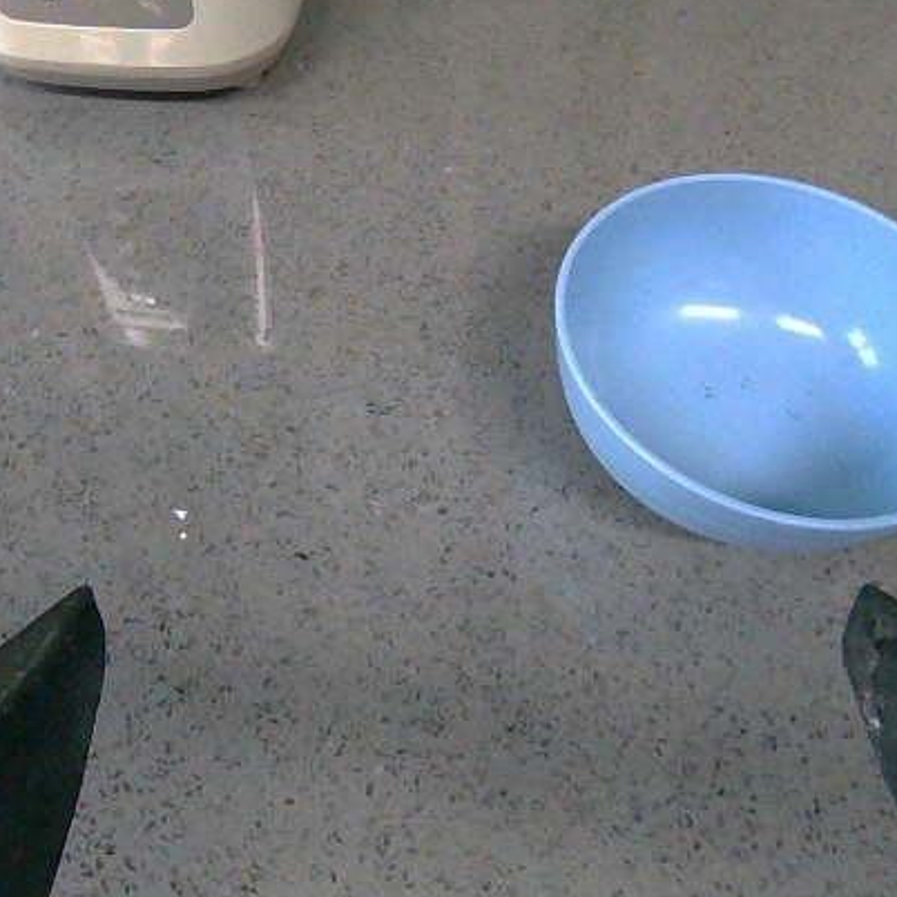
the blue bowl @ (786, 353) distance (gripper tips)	25.3 centimetres.
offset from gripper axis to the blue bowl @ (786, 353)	13.3 centimetres to the right; 6.3 centimetres down.
